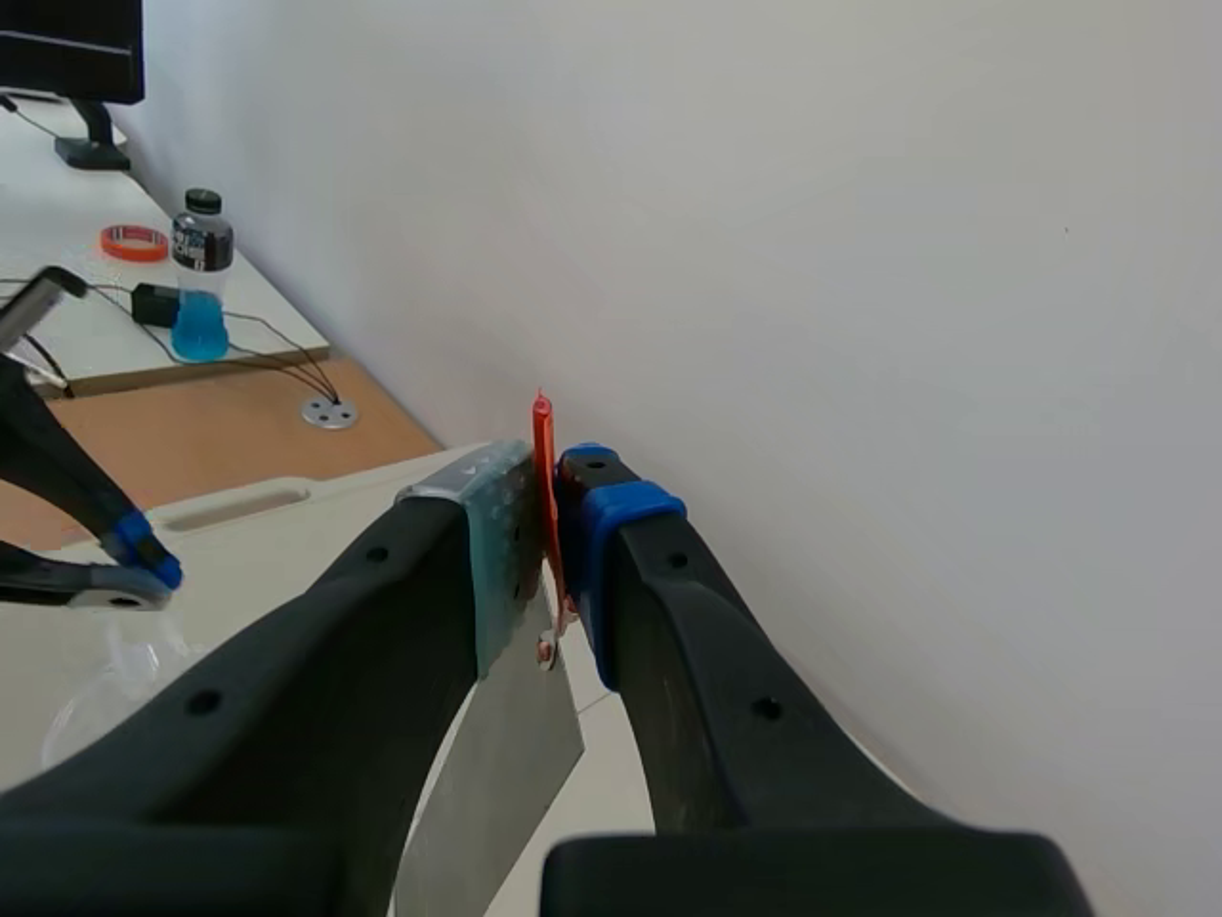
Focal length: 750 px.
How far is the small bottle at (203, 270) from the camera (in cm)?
99.7
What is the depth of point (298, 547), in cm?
53.1
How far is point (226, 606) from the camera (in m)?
0.475
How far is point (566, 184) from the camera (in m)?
0.783
